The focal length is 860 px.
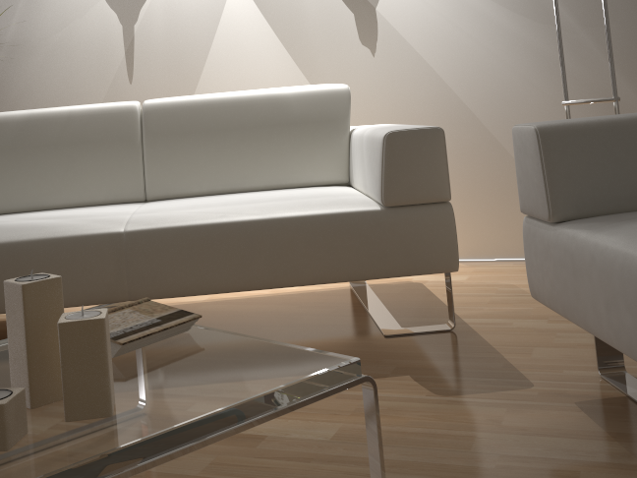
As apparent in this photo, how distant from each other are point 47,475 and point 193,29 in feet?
9.81

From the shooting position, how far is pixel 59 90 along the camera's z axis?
408cm

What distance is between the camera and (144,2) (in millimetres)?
3848

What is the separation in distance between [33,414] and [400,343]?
1335 millimetres

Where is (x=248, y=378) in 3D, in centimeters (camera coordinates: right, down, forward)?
(-11, 21, 138)

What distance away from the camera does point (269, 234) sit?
2.32m

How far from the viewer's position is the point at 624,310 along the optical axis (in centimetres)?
152

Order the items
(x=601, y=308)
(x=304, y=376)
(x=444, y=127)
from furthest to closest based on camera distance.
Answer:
(x=444, y=127)
(x=601, y=308)
(x=304, y=376)

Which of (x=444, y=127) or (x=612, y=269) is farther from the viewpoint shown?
(x=444, y=127)

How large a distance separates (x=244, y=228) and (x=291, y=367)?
3.06 ft

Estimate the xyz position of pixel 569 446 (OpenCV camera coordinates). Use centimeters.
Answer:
(45, 36, 172)

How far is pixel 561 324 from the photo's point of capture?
2.54m

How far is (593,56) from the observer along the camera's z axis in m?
3.26

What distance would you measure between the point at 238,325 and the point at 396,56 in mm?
1358

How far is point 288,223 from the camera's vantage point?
2.33 metres

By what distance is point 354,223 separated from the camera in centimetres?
234

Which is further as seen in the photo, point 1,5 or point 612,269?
point 1,5

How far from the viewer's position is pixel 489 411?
1915 mm

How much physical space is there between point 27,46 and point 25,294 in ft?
10.4

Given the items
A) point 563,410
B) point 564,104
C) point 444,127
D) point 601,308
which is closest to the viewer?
point 601,308

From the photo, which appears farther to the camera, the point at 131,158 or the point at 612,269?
the point at 131,158

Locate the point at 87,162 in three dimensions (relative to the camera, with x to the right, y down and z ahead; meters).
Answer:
(-0.77, -0.25, 2.86)

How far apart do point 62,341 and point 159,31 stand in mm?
2864
